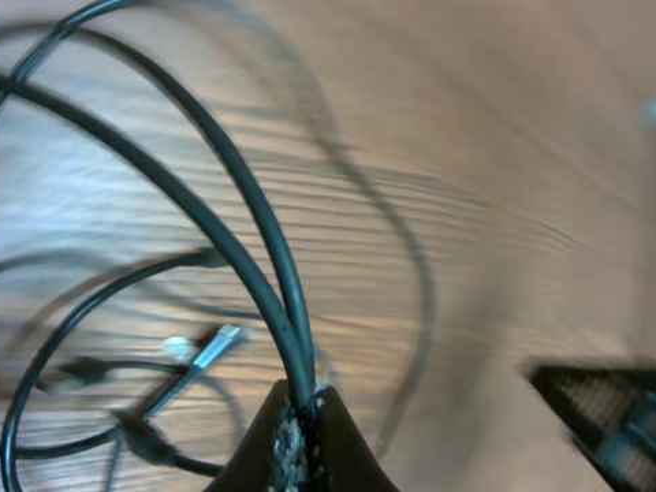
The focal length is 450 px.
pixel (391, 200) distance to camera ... 13.5 inches
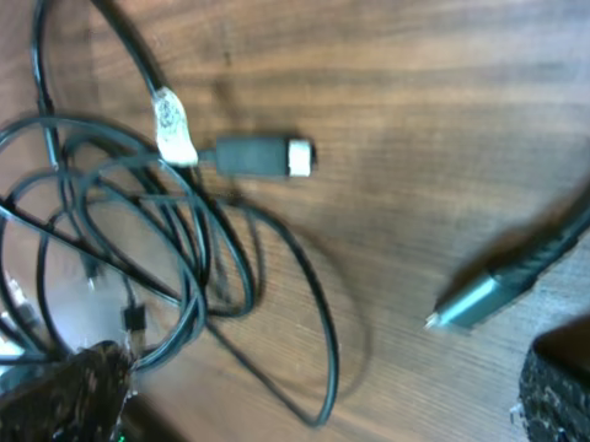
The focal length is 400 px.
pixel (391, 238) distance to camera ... 4.2 inches
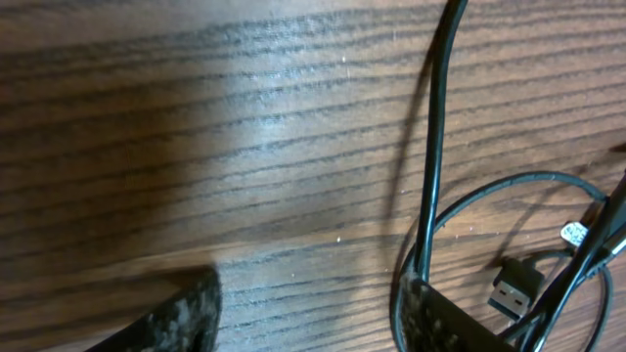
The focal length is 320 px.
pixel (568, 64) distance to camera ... 5.2 inches
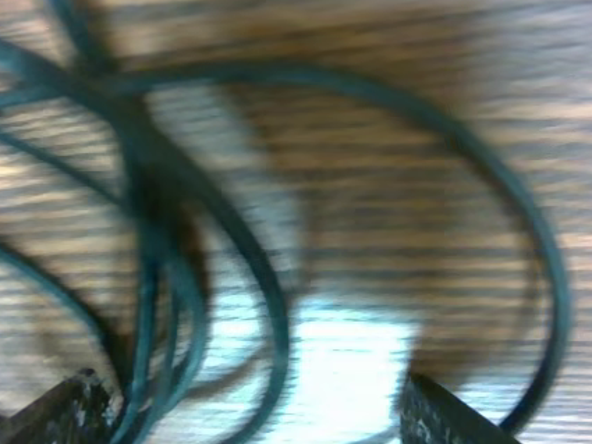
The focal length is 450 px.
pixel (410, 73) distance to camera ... 3.0 inches
